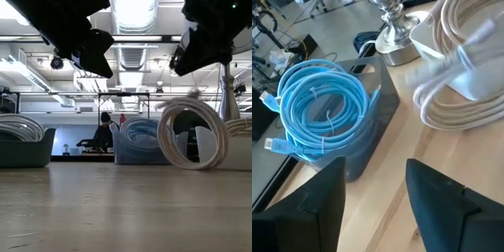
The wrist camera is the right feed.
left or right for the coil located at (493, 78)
right

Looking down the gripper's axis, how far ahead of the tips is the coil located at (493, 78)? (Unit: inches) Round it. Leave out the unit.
7

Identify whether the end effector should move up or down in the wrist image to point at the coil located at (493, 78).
up

